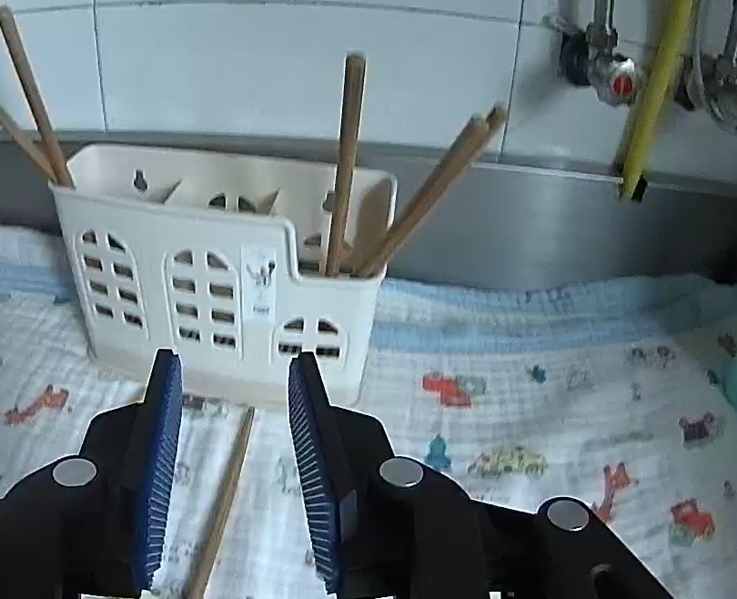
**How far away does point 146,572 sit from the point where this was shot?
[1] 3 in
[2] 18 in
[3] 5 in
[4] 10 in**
1

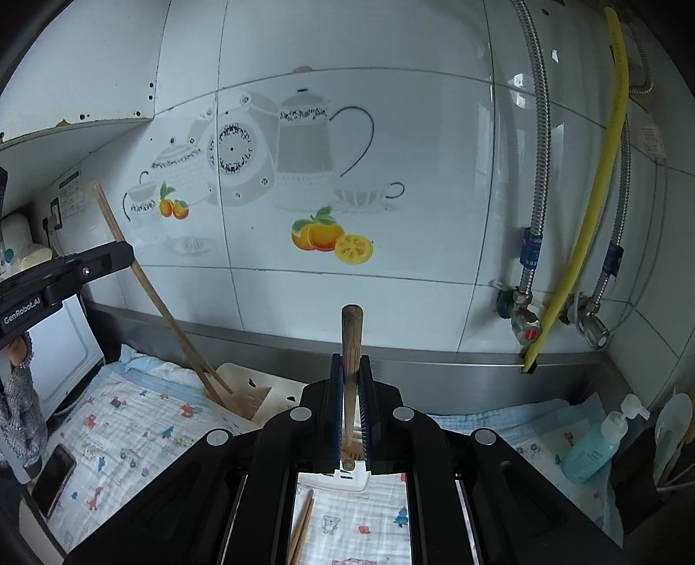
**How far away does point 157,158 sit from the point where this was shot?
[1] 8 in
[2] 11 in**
2

